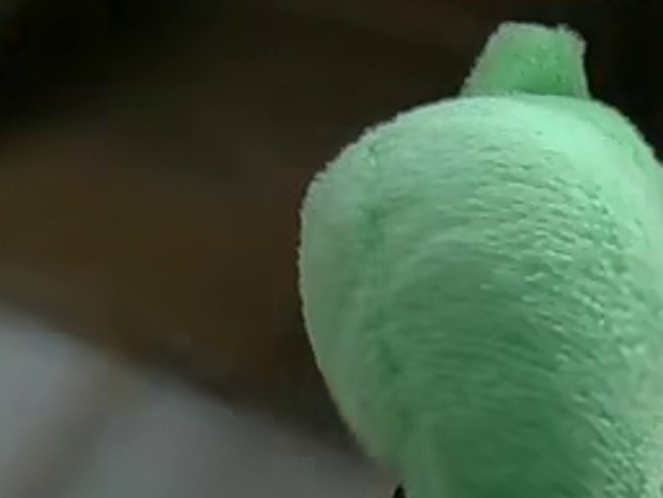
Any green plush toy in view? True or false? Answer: true
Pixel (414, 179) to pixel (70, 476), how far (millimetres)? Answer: My estimate is 134 mm.
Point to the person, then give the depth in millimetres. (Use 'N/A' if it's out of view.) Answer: N/A
